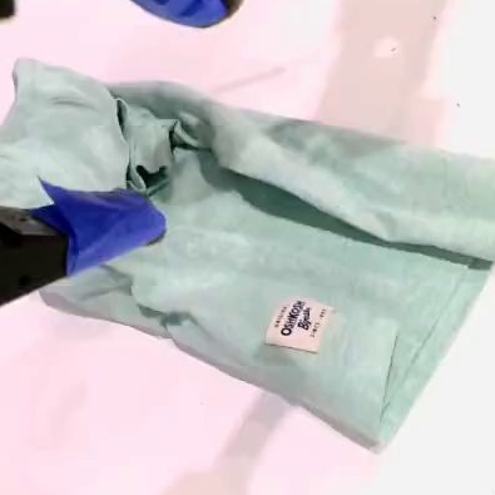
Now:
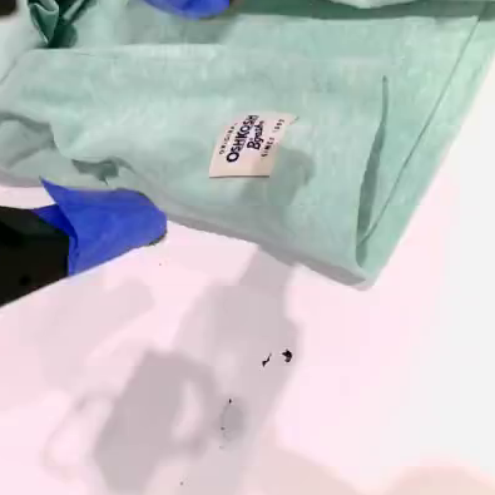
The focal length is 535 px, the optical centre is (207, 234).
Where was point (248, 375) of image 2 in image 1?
out of view
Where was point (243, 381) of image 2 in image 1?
out of view
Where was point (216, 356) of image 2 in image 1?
[247, 490]
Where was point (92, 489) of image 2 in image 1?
out of view
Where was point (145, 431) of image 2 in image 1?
out of view
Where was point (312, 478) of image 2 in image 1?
out of view
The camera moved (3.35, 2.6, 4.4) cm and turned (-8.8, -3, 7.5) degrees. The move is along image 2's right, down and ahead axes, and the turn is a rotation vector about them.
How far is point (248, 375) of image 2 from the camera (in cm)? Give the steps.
Match in image 1: out of view, so can't triangulate
Estimated depth ≈ 15.8 cm
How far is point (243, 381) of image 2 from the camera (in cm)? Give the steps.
Match in image 1: out of view, so can't triangulate
Estimated depth ≈ 15.8 cm
